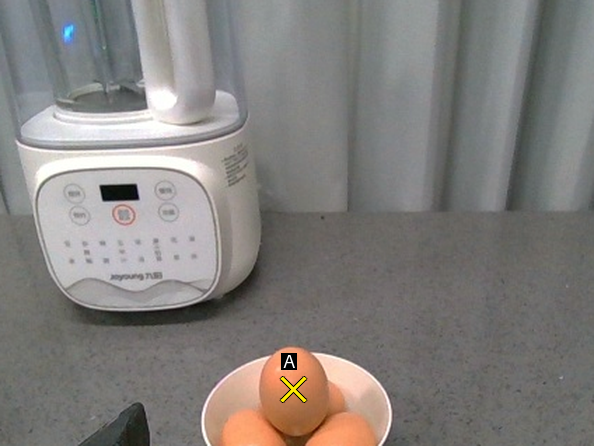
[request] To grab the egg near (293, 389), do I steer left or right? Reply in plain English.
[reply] To grasp the egg near (293, 389), the jaws have to slide left.
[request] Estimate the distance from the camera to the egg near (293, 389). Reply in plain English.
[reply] The egg near (293, 389) sits 331 mm from the camera.
